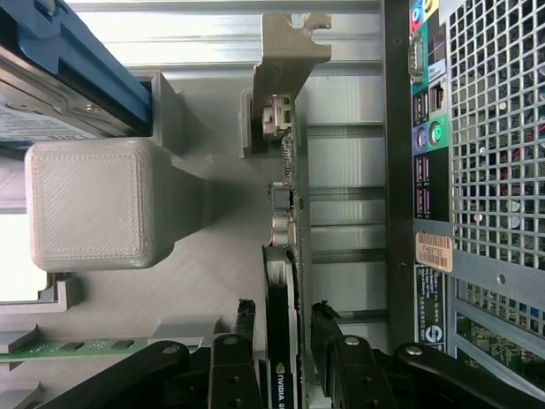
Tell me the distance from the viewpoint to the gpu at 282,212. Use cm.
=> 14.5 cm
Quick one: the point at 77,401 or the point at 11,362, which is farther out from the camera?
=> The point at 11,362
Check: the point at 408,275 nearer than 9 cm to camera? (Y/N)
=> N
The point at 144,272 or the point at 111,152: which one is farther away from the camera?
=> The point at 144,272
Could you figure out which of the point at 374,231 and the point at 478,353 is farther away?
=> The point at 374,231
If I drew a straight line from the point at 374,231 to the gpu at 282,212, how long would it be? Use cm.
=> 10.1 cm
